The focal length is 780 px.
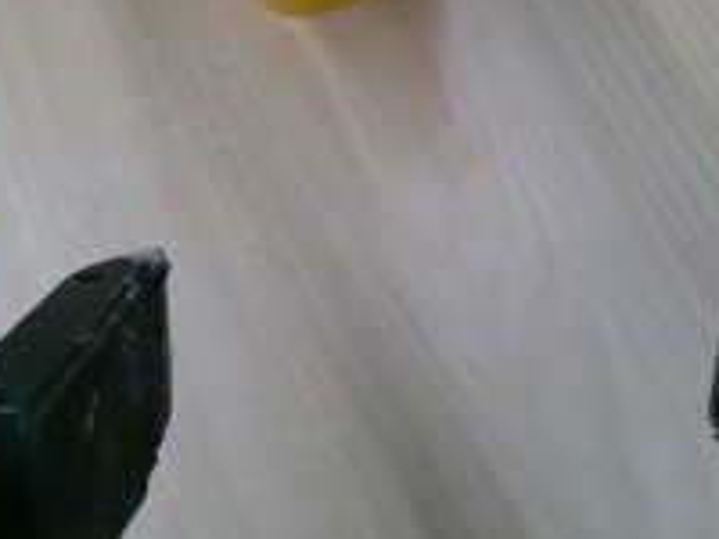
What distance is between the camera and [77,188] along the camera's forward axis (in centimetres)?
20.1

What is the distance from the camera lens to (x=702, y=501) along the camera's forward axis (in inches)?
7.23

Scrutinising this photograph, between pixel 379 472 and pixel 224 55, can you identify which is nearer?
pixel 379 472

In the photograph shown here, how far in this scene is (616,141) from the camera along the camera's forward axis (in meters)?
0.206

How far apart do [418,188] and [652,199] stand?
0.061m

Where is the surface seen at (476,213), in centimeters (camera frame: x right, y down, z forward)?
(3.0, -1.4, 20.1)

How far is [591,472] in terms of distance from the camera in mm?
185

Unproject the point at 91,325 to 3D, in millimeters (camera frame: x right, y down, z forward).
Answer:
(-27, 6, 79)

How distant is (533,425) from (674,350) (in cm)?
4.0

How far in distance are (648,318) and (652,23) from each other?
8.5cm

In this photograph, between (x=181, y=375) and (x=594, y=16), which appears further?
(x=594, y=16)

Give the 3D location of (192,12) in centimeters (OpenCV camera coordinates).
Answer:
(-4.6, -7.1, 21.4)

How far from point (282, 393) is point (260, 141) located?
0.215ft

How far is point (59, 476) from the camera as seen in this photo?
7.1 centimetres

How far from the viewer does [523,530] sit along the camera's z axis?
0.596 ft

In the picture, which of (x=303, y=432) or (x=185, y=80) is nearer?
(x=303, y=432)

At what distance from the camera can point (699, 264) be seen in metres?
0.198

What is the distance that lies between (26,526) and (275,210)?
0.137 metres

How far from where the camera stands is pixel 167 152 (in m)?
0.204

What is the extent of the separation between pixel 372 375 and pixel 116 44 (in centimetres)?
11.3

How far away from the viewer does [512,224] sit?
0.656ft
